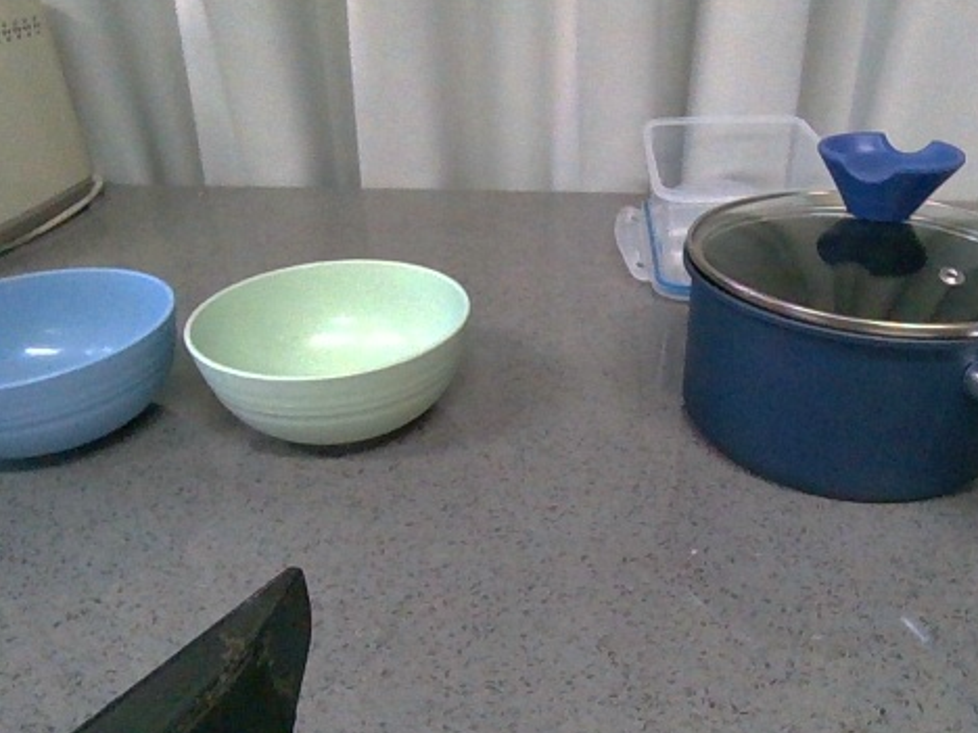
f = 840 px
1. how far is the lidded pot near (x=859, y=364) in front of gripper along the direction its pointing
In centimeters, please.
21.5
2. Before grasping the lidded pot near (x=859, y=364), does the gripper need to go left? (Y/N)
N
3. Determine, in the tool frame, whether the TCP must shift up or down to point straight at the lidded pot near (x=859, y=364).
down
